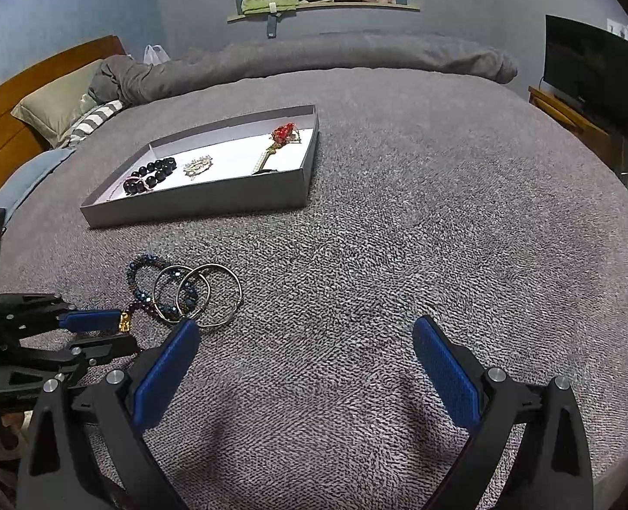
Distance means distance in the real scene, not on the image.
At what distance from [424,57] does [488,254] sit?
0.78 meters

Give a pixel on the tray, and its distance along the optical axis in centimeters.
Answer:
(203, 210), 22.1 centimeters

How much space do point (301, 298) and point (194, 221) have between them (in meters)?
0.12

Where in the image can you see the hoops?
[211, 297]

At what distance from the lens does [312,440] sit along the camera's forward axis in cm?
11.8

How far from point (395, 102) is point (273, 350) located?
0.45 m

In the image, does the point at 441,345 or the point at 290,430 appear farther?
the point at 290,430

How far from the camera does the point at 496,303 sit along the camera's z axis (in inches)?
5.88

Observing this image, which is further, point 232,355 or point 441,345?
point 232,355

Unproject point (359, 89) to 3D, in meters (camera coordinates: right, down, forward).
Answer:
(0.099, -0.346, 0.480)

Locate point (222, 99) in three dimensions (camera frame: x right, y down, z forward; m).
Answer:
(-0.229, -0.395, 0.570)

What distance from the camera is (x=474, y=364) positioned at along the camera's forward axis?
0.240ft

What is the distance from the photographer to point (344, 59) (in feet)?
2.15

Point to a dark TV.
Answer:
[588, 76]

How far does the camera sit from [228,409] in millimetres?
132

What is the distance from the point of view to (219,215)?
8.76 inches

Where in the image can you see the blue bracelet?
(144, 261)

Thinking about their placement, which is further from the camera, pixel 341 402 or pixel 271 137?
pixel 271 137

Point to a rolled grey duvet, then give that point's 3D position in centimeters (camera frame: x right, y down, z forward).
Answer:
[307,63], at (-1.5, -59.8, 67.7)

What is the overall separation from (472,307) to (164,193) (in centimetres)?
26.1

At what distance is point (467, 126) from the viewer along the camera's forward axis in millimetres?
314

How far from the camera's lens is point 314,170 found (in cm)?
25.4
